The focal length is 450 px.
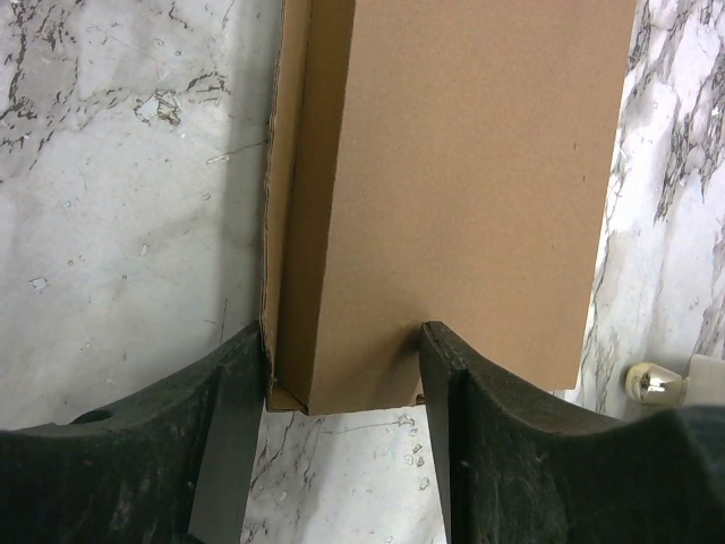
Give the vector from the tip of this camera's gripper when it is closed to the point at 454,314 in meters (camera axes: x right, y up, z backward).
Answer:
(0.038, 0.004, -0.007)

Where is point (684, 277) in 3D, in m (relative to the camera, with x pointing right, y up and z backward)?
(0.214, -0.002, -0.294)

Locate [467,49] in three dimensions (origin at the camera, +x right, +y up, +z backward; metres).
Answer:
(0.033, 0.073, -0.144)

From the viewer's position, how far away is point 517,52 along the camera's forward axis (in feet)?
0.507

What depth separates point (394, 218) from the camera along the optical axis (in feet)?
0.457

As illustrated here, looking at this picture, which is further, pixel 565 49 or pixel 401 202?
pixel 565 49

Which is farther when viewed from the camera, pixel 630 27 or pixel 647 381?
pixel 647 381

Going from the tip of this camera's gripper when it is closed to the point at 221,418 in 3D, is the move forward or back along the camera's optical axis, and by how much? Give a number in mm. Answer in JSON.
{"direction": "back", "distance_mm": 53}

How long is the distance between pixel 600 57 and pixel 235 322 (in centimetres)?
17.4

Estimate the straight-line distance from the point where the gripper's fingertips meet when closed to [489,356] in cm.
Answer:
5.8

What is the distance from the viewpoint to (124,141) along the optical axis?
129mm

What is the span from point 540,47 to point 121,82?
14.0 cm

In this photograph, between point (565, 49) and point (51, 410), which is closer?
point (51, 410)

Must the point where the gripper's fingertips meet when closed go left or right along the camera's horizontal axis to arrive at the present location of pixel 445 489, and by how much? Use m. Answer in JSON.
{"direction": "right", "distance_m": 0.028}

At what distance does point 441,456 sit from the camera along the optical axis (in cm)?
11.6

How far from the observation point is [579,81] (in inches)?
6.76

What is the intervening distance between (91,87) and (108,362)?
0.080 meters

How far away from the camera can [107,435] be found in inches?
2.18

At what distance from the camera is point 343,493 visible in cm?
18.3

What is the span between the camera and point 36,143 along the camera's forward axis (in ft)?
0.391

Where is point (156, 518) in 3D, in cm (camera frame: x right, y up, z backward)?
(-3.2, -3.8, -6.9)

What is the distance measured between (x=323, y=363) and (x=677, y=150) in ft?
0.876

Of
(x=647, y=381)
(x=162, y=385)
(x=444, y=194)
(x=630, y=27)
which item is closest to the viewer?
(x=162, y=385)

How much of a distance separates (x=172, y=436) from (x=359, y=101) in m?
0.099

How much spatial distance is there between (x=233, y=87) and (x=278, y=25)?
0.026 meters

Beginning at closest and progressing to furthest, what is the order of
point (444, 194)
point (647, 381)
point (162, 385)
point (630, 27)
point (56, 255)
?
point (162, 385)
point (56, 255)
point (444, 194)
point (630, 27)
point (647, 381)

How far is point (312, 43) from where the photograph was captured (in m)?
0.138
